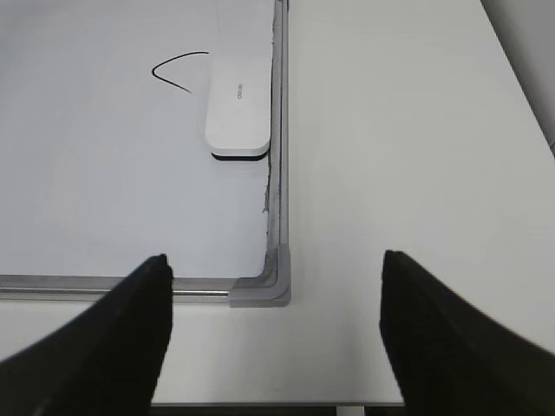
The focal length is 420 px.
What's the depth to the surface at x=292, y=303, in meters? Approximately 0.333 m.
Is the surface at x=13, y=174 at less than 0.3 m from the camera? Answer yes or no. No.
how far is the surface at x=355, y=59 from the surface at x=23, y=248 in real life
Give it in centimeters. roughly 39.5 cm
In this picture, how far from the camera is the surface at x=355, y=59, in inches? Close to 20.0 in.
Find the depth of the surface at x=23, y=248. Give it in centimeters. 35.1 cm or so.
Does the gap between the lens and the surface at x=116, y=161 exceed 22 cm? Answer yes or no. Yes.
